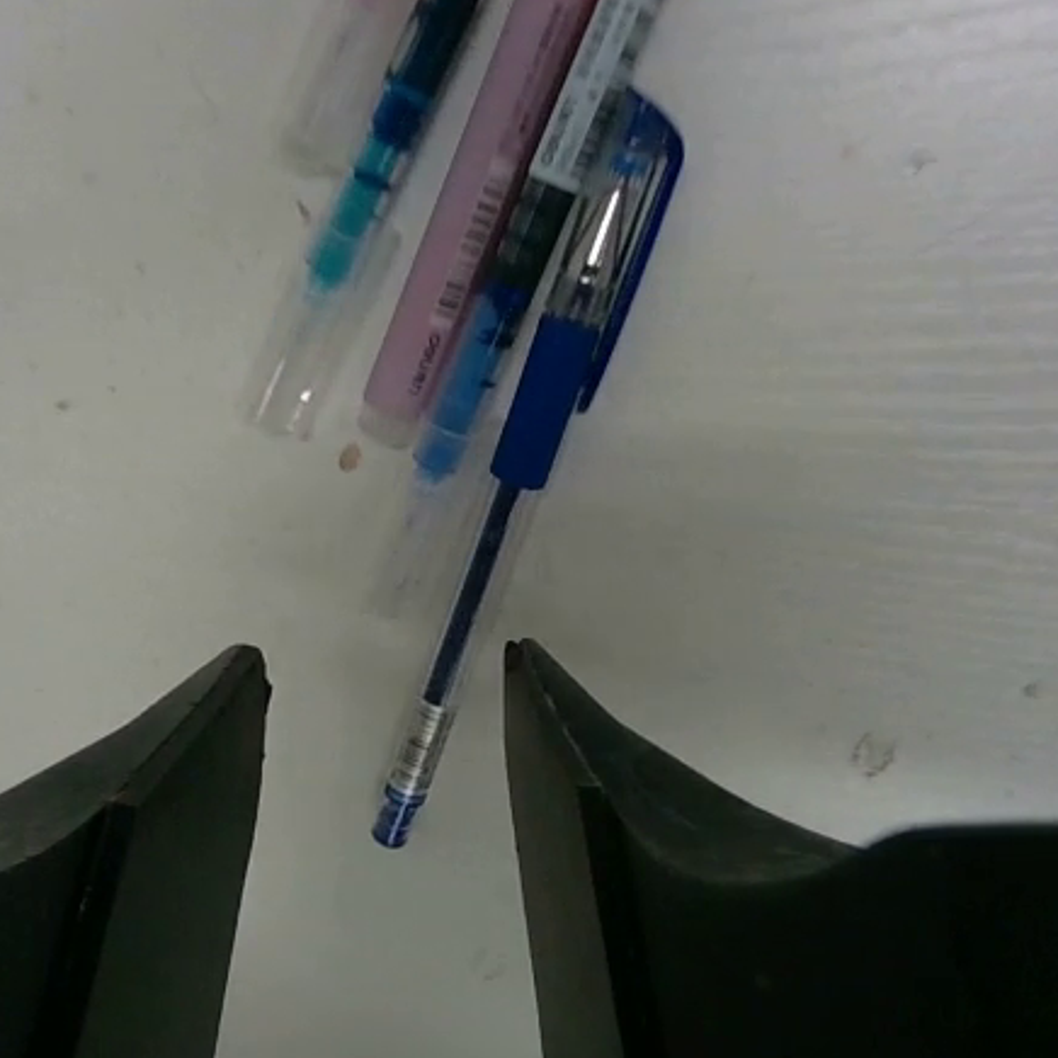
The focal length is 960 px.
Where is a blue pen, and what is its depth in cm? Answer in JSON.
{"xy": [619, 217], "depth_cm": 15.4}
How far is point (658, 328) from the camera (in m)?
0.160
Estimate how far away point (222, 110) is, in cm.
17.9
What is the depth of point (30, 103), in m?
0.195
